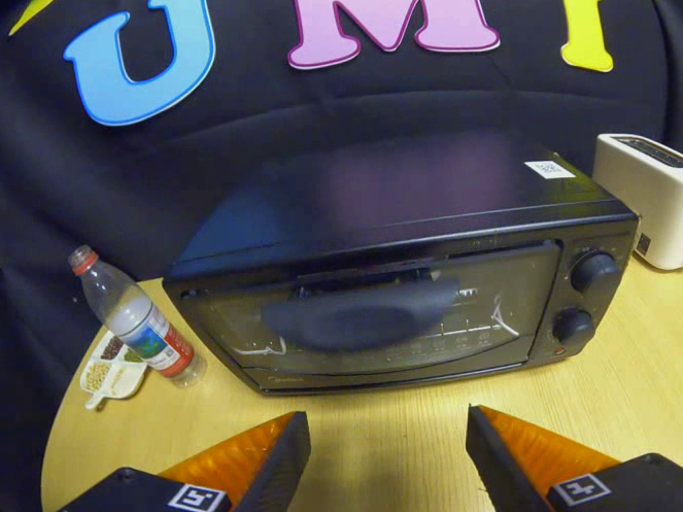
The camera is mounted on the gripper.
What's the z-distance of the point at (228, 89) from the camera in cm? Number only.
52.0
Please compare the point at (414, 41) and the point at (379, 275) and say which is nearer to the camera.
point at (379, 275)
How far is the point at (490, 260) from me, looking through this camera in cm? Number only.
16.7
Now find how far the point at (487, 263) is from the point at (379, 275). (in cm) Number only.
6.0
